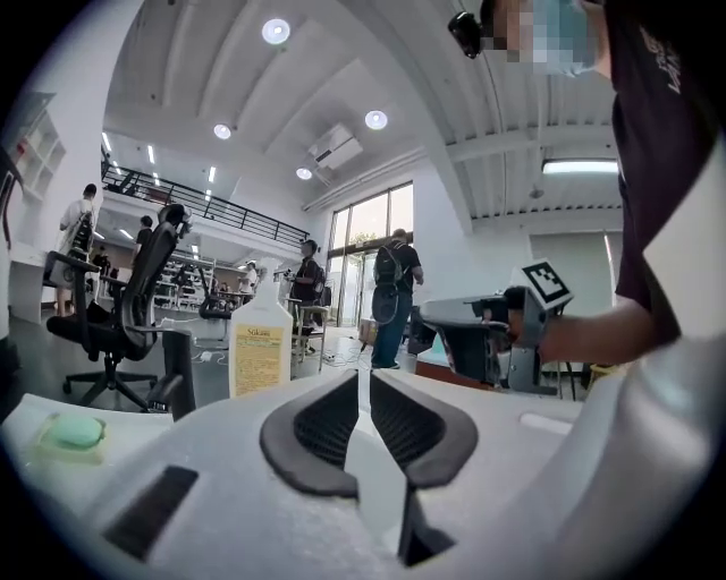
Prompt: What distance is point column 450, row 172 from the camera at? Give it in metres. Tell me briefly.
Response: Estimated at 1.73m.

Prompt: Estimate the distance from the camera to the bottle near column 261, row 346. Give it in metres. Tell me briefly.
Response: Estimated at 0.23m.

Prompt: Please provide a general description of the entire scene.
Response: The photo shows a bright, high-ceilinged indoor workspace with a mezzanine, tall windows and several people, seen through a wide-angle lens. In the foreground are a pale surface, a bottle with a yellow label and a green bar resembling soap. A person wearing a face mask and a dark shirt stands close by on the right, with a device bearing a black-and-white marker at the wrist.

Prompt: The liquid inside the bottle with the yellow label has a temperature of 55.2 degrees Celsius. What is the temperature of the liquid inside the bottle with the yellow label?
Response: 55.2 degrees Celsius

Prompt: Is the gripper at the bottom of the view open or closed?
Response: The gripper appears to be closed on a flat, pale object.

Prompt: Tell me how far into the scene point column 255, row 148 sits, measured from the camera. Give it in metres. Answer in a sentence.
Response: I'd say 4.57m.

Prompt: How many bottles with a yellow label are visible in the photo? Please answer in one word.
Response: One

